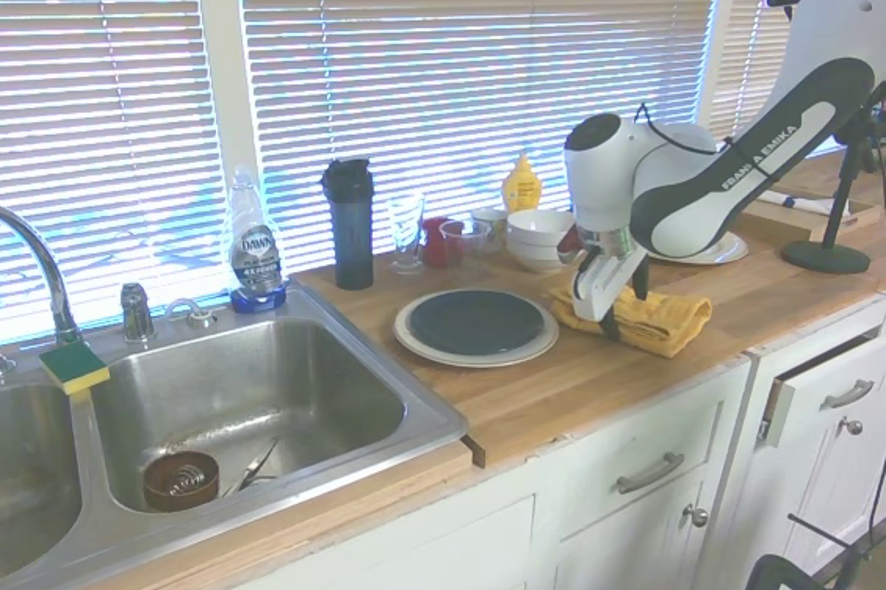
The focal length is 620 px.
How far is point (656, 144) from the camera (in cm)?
73.1
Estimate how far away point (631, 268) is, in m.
0.89
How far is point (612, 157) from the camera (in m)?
0.73
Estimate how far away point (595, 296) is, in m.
0.84
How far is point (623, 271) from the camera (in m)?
0.88
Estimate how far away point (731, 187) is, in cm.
63.7
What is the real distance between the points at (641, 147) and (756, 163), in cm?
14.3
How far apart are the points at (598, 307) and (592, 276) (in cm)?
5.0
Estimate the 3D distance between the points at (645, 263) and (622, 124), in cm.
28.2
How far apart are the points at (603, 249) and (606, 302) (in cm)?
8.2
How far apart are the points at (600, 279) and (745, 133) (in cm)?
26.6
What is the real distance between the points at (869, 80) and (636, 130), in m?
0.22
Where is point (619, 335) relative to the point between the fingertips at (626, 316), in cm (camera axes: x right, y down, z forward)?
-2.4, 2.8, -3.1
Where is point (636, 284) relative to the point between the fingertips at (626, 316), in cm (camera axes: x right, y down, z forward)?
1.1, -5.1, -0.8
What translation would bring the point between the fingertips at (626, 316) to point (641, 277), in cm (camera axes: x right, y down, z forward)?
1.1, -6.0, -2.6
